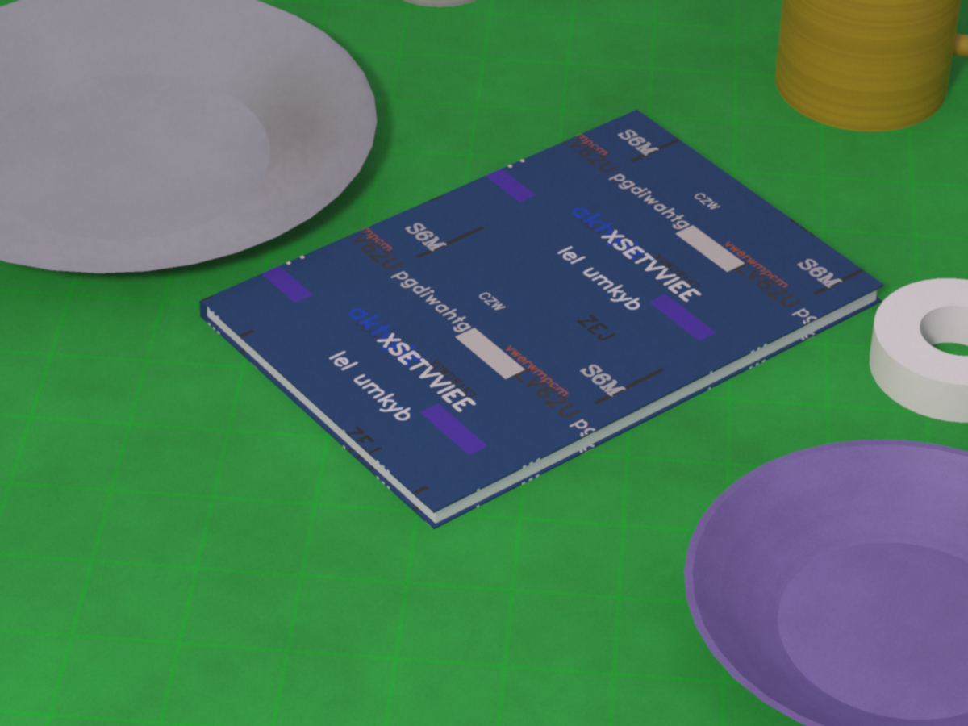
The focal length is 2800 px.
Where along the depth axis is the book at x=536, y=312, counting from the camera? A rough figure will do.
Maybe 1137 millimeters.
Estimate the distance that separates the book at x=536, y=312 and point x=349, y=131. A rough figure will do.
Somewhere around 139 millimeters.
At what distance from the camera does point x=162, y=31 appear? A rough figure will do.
The depth is 1286 millimeters.
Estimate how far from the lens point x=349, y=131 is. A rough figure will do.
1218 millimeters.
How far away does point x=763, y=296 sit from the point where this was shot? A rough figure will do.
Depth: 1148 millimeters.
